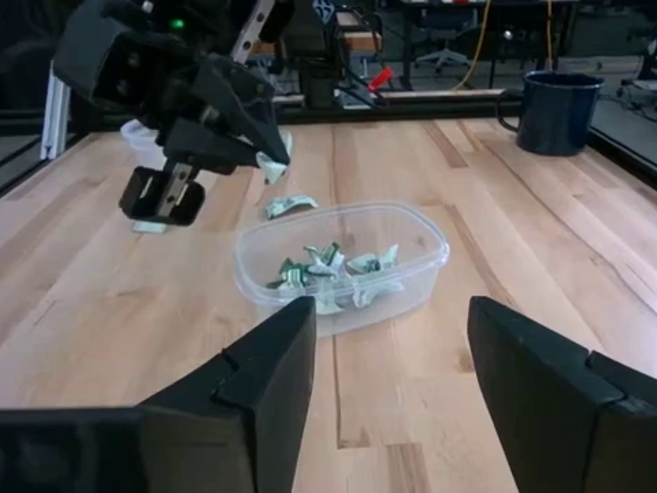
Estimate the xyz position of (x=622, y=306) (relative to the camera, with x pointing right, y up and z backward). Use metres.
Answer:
(0.215, -0.044, -0.308)

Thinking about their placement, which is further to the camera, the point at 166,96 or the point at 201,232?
the point at 201,232

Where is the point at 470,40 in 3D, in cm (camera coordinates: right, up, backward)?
(111.6, 162.0, -338.7)

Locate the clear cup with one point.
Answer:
(342, 267)

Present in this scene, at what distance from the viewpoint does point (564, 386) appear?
0.212 feet

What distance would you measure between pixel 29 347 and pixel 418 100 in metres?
0.623

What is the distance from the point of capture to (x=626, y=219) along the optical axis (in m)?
0.409

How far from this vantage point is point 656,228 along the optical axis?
394 millimetres

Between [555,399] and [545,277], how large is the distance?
0.306 metres

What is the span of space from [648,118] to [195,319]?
12.024 ft

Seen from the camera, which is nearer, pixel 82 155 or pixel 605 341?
pixel 605 341

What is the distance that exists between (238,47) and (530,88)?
41.4 cm

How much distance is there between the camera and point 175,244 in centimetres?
41.3

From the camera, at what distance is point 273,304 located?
0.926 feet

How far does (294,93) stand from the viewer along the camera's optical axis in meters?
0.726

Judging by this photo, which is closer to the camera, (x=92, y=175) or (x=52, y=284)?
(x=52, y=284)

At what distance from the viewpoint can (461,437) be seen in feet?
0.761

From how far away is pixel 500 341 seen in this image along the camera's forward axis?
0.086 meters
